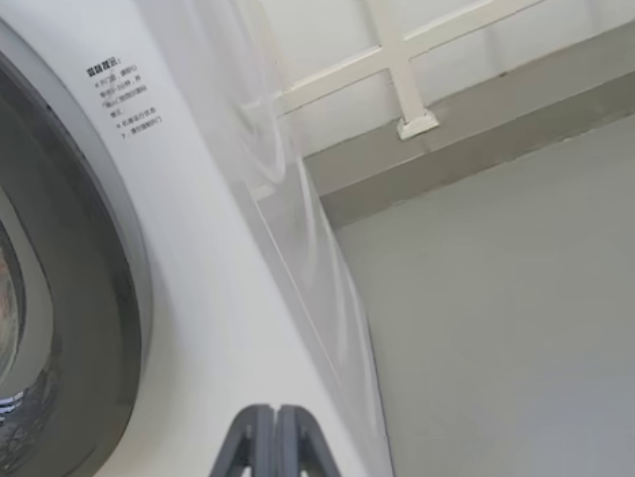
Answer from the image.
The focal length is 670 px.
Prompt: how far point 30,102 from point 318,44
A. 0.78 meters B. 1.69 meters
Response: A

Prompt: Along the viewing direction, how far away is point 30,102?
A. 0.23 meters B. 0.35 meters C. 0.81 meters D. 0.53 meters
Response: B

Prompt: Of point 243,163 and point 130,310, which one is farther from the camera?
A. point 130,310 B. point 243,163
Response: B

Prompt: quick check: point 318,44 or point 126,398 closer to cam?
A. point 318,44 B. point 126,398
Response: B

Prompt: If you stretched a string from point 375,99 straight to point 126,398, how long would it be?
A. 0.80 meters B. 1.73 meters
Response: A

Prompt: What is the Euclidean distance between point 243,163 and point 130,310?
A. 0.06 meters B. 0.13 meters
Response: B

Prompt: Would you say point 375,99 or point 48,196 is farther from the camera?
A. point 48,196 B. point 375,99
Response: B

